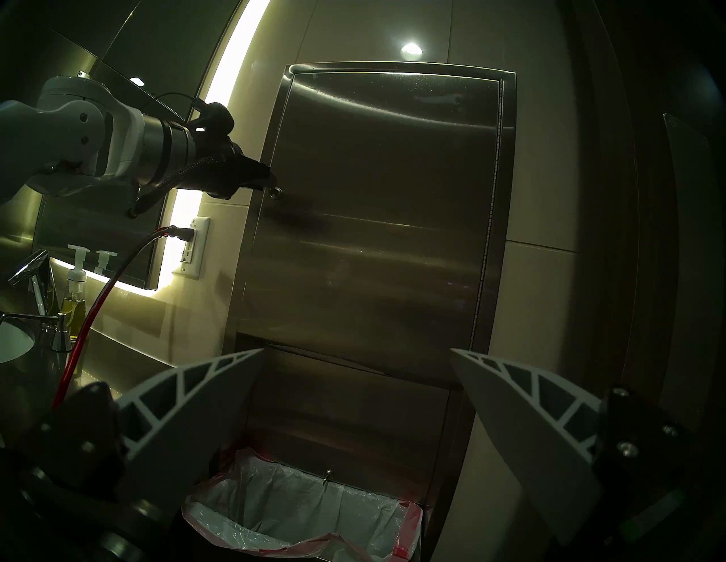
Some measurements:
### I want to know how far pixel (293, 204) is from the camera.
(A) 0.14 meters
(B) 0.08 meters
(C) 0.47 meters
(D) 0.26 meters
(C)

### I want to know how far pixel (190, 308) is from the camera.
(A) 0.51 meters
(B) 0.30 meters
(A)

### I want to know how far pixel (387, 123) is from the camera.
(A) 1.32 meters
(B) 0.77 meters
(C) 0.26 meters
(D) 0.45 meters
(D)

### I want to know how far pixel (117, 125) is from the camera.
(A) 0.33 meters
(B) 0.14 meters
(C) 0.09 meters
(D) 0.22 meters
(D)

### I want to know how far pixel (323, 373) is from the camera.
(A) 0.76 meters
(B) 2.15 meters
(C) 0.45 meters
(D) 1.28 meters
(C)

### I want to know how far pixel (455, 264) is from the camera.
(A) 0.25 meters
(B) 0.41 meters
(B)

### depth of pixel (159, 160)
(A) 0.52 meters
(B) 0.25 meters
(B)

